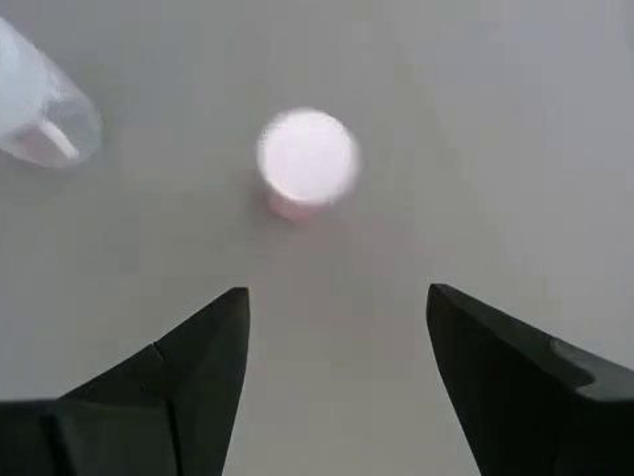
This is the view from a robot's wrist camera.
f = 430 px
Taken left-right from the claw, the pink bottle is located 10 millimetres left.
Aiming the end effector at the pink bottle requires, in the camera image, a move up.
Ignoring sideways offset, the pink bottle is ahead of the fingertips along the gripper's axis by 23 millimetres.
